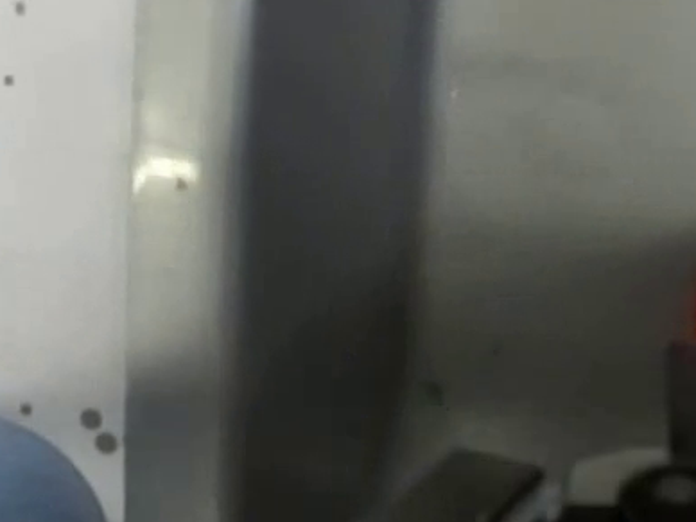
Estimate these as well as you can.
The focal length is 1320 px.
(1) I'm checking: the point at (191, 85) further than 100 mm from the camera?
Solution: yep
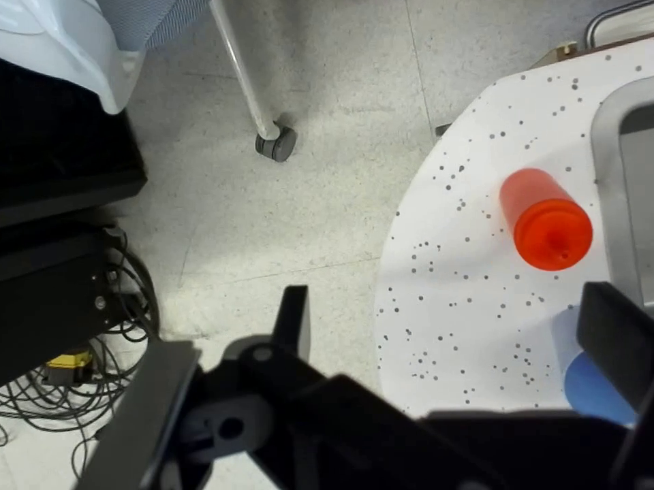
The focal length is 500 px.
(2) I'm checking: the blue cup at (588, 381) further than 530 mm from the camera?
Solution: nope
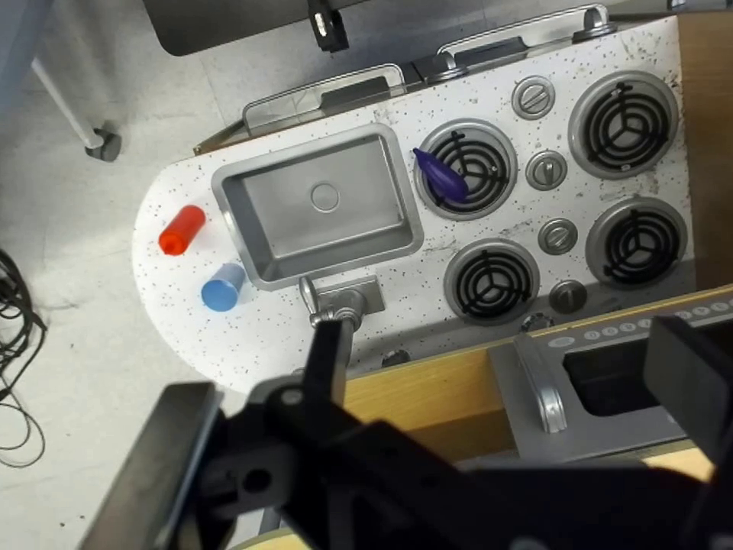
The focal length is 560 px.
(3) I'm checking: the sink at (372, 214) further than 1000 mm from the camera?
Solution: nope
